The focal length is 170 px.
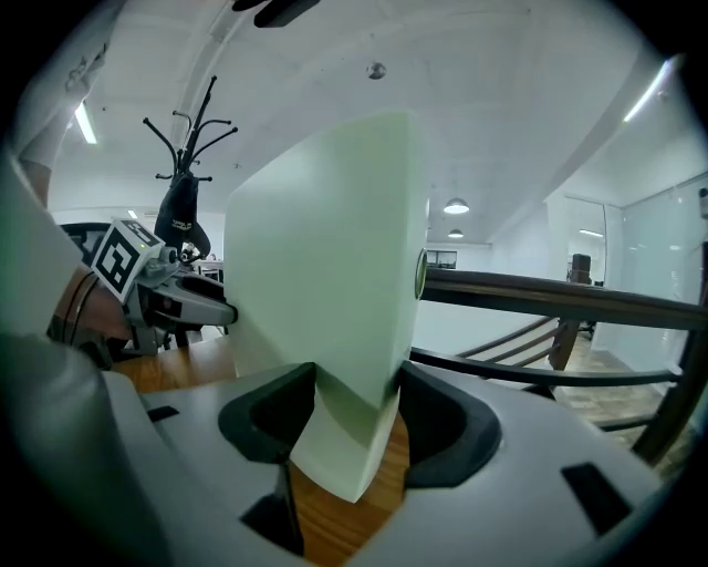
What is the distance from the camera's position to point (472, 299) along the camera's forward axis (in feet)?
1.060

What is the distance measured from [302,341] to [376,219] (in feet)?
0.280

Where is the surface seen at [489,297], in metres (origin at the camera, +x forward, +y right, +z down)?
(0.300, 0.285, 0.027)

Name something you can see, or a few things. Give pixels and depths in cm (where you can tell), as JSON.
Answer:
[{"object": "slab", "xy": [326, 266], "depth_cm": 9.0}, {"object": "dark railing", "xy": [553, 298]}, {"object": "coat rack", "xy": [187, 166]}]

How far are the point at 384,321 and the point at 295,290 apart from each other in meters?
0.060

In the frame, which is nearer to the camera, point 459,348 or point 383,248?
point 383,248

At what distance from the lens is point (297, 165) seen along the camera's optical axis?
97 millimetres

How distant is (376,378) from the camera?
79mm

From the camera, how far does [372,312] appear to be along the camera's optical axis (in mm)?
78

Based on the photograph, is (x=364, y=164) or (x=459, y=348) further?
(x=459, y=348)

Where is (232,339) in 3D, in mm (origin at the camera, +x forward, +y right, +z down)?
(158, -137, 62)

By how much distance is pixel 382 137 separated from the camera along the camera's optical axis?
6.7 centimetres

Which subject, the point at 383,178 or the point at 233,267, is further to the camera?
the point at 233,267

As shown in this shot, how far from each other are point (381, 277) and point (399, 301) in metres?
0.014

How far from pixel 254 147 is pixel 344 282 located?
14.579 ft

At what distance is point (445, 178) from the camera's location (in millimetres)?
3587

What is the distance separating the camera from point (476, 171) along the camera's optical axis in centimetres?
294.2

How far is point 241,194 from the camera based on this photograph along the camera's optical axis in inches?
5.20
